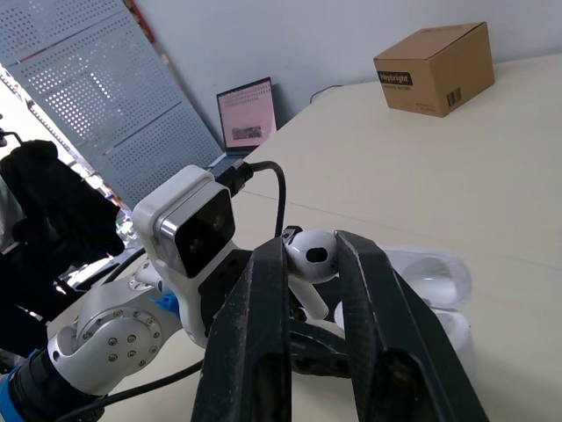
The nearer to the camera, of the spot at <114, 141> and the earbud near <309, 257>, is the earbud near <309, 257>.
Along the camera's viewing axis, the spot at <220, 324> is 0.07 meters out.
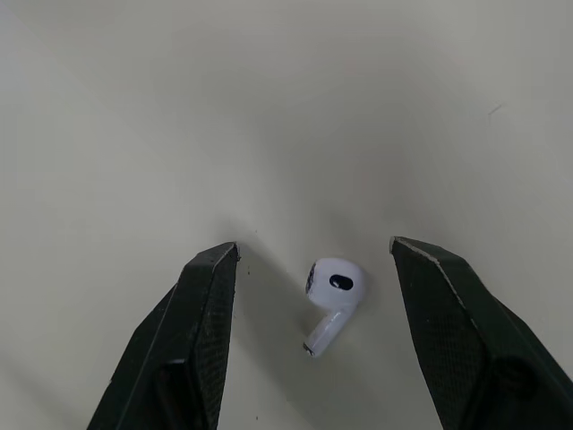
The nearer to the camera, of the spot at <256, 162> and the spot at <169, 327>, is the spot at <169, 327>.
Along the camera's viewing axis, the loose earbud near <331, 292> is 0.10 meters out.
